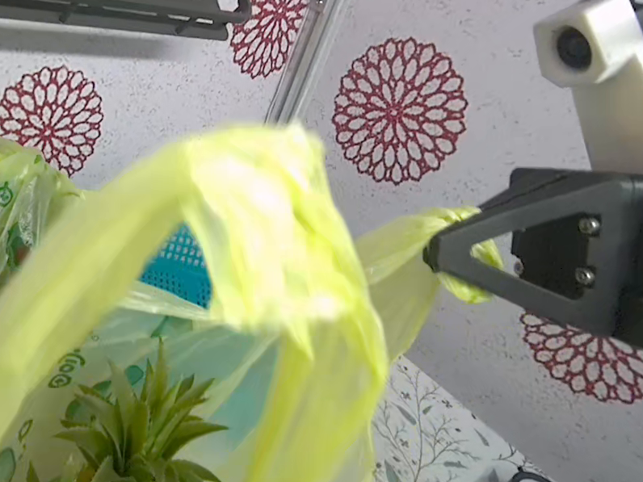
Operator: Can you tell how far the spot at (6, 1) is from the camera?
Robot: approximately 38.5 cm
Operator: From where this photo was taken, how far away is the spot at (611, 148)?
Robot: approximately 30.0 cm
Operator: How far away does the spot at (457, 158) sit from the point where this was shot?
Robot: approximately 86.4 cm
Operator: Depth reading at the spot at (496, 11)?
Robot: approximately 80.2 cm
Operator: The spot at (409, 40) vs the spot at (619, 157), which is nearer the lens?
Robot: the spot at (619, 157)
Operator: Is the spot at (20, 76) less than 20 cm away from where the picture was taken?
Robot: no
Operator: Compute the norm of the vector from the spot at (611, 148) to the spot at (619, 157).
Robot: approximately 0.5 cm
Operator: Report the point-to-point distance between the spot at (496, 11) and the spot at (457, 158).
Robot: approximately 18.9 cm
